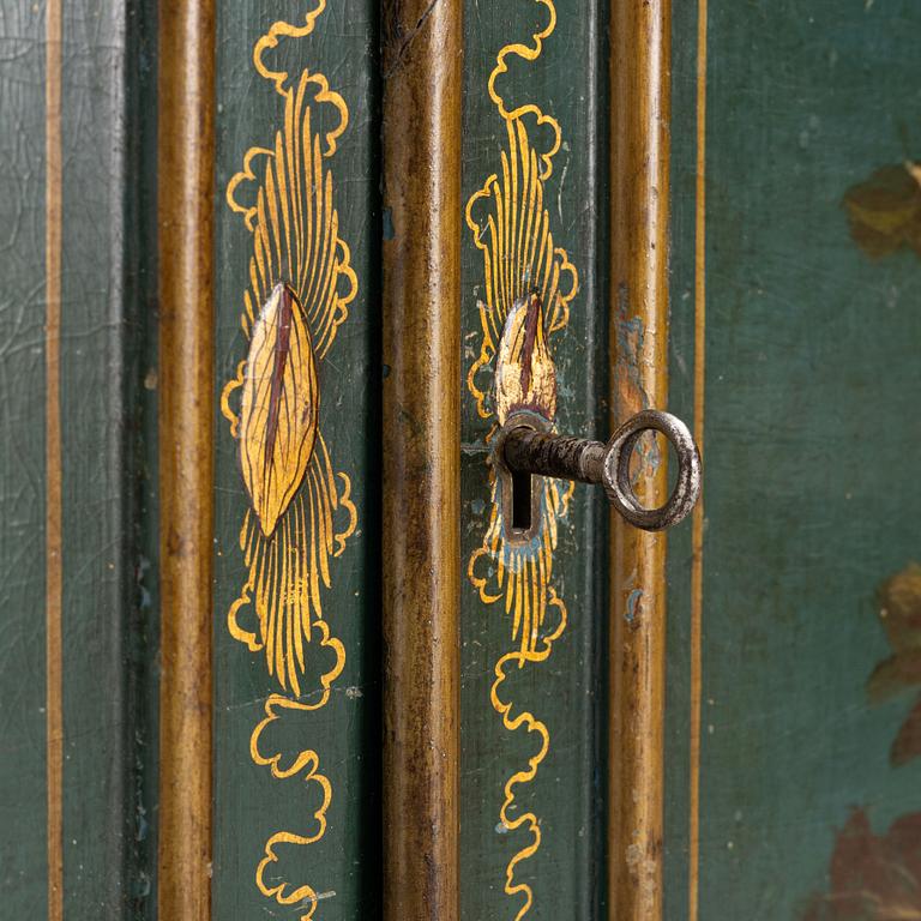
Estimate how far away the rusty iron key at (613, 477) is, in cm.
64.6
